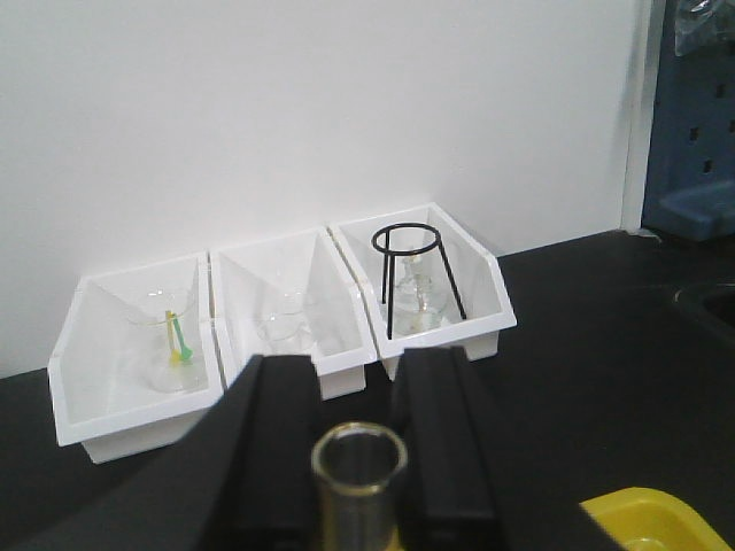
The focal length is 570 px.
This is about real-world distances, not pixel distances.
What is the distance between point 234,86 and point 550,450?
0.520 meters

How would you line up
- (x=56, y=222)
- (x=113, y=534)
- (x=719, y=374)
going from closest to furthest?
(x=113, y=534)
(x=719, y=374)
(x=56, y=222)

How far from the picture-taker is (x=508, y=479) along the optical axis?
79 millimetres

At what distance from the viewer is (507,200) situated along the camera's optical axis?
2.746 ft

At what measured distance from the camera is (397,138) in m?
0.751

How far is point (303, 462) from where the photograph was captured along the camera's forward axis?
0.086 metres

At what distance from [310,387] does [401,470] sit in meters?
0.024

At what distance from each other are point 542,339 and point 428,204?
0.783ft

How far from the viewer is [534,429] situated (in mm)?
559

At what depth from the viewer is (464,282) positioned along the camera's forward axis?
2.302ft

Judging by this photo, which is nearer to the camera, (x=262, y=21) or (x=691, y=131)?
(x=262, y=21)

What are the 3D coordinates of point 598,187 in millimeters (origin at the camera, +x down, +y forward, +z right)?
(-100, 870, 369)

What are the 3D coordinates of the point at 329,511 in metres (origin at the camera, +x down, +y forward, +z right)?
(0.039, 0.087, -0.004)

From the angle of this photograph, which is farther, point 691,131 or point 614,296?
point 691,131

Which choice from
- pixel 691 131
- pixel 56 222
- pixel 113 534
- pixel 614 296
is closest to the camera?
pixel 113 534

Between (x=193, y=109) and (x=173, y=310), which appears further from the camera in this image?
(x=173, y=310)

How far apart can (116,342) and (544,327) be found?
0.535 metres

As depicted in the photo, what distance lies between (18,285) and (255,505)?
740 mm

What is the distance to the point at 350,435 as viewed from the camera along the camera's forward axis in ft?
0.312

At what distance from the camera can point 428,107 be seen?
2.441ft

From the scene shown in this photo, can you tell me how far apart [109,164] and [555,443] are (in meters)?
0.572

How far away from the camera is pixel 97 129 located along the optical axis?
0.650 meters

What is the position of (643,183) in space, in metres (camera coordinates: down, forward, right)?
(-0.107, 0.870, 0.437)
